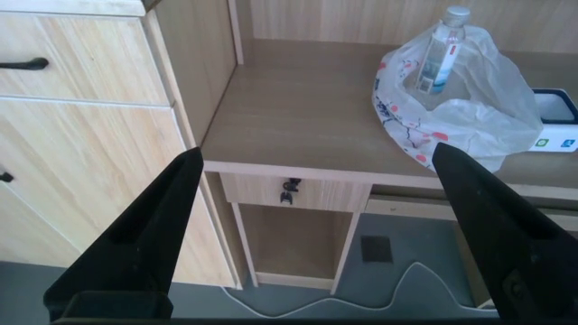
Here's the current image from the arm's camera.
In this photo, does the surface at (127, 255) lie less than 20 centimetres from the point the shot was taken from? yes
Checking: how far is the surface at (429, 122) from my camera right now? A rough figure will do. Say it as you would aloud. forty-nine centimetres
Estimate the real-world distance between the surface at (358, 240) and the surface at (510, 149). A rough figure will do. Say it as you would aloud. seventy-three centimetres
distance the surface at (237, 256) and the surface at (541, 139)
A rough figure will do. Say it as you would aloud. seventy-six centimetres
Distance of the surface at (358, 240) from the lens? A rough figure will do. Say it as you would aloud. one hundred fifteen centimetres
